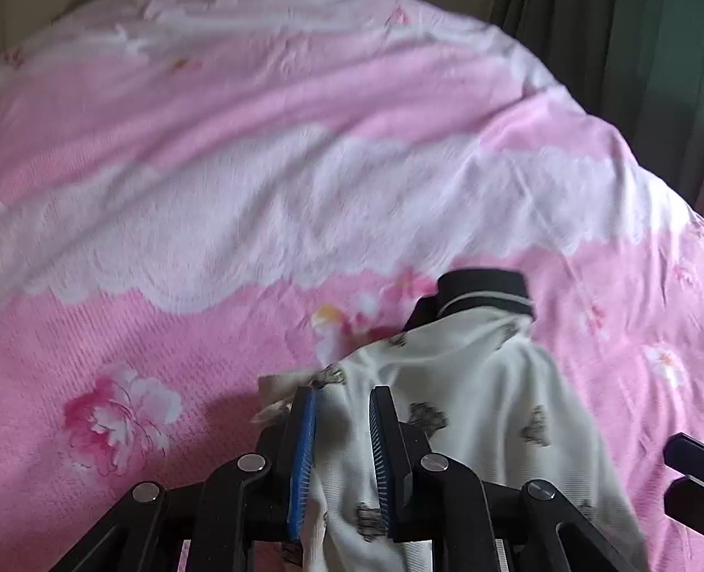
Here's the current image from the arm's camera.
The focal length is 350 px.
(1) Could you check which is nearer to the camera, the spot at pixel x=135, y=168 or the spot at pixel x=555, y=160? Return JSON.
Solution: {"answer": "spot at pixel x=135, y=168"}
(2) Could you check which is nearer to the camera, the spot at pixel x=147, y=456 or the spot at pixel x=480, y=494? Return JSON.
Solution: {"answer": "spot at pixel x=480, y=494"}
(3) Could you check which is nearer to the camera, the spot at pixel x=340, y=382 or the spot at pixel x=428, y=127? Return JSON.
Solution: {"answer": "spot at pixel x=340, y=382"}
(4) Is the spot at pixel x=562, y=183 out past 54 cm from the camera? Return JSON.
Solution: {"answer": false}
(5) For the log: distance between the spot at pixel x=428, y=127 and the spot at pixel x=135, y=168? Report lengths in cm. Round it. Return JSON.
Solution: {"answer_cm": 26}
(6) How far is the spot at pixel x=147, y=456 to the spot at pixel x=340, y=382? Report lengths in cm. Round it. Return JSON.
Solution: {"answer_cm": 10}
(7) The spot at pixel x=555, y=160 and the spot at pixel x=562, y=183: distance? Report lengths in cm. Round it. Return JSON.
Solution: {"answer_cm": 4}
